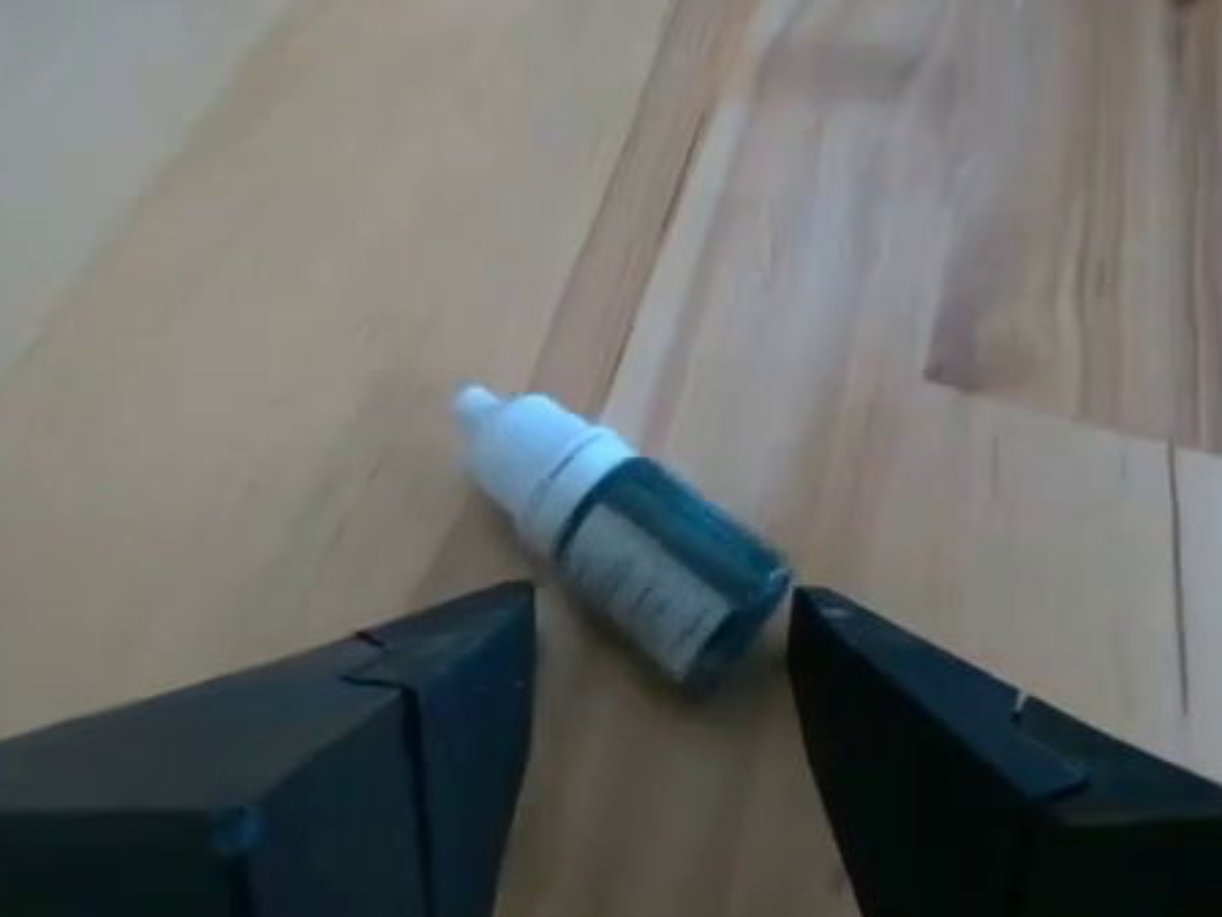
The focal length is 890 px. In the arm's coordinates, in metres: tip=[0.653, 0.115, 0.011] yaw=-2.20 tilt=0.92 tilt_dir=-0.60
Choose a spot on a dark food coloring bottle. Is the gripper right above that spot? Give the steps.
Dark food coloring bottle: at (630, 545)
Spot straight below the gripper: (678, 619)
Gap right in the picture ≈ -0.007 m
Gap up in the picture ≈ 0.004 m
Picture right, in the arm's axes = (cos(yaw), sin(yaw)) = (cos(-2.20), sin(-2.20)) = (-0.589, -0.808)
Picture up, in the arm's axes = (-sin(yaw), cos(yaw)) = (0.808, -0.589)
Move = gap right × picture right + gap up × picture up = -0.007 × (-0.589, -0.808) + 0.004 × (0.808, -0.589) = (0.007, 0.003) m
Goal = tip + move = (0.653, 0.115) + (0.007, 0.003) = (0.660, 0.118) m
Length of the move = √(0.007² + 0.003²) = 0.008 m
Lined up (within 0.02 m)? 0.008 < 0.02, so yes
